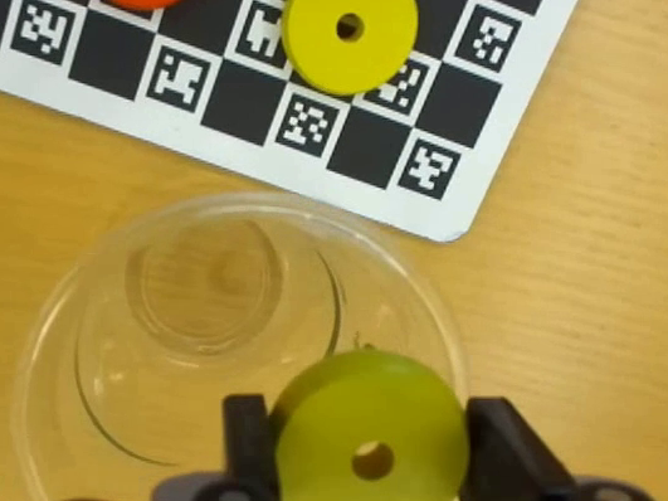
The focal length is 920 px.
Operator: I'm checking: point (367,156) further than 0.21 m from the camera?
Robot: yes
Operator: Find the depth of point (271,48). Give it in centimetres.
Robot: approximately 26.9 cm
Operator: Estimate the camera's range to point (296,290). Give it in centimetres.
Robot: approximately 29.5 cm
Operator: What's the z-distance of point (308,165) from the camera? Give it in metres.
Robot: approximately 0.281 m
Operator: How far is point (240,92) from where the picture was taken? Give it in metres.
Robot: approximately 0.271 m
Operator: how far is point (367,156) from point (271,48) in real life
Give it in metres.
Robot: approximately 0.043 m
